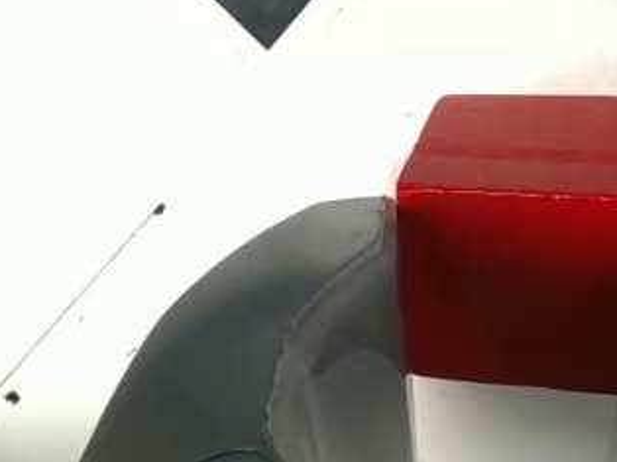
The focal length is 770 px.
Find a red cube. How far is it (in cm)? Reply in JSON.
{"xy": [523, 187], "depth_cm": 11.3}
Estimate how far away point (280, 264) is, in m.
0.100
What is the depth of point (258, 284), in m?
0.097
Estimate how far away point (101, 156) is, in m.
0.182
